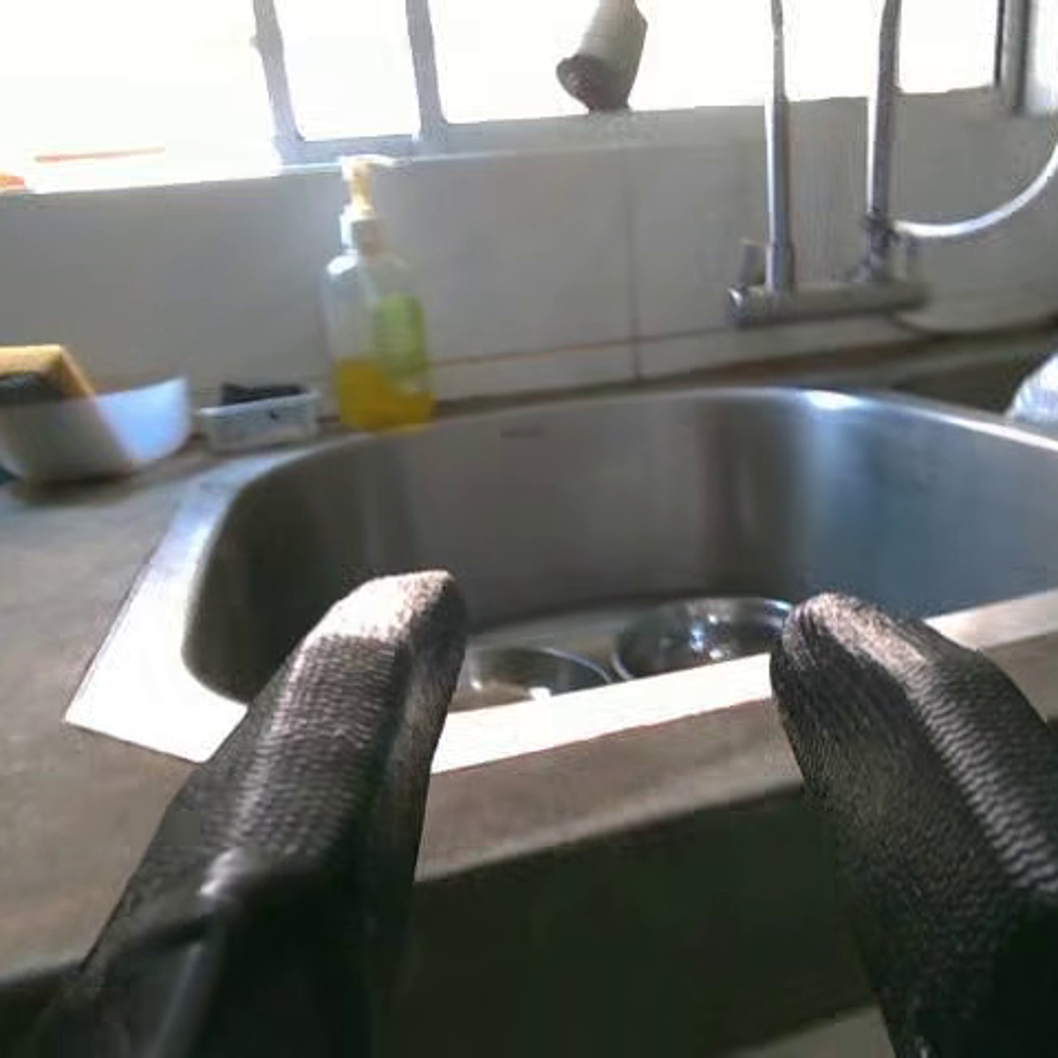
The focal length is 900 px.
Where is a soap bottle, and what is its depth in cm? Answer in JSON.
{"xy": [369, 296], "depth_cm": 63.2}
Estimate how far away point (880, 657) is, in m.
0.08
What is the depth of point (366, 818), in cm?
6.1
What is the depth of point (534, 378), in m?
0.74
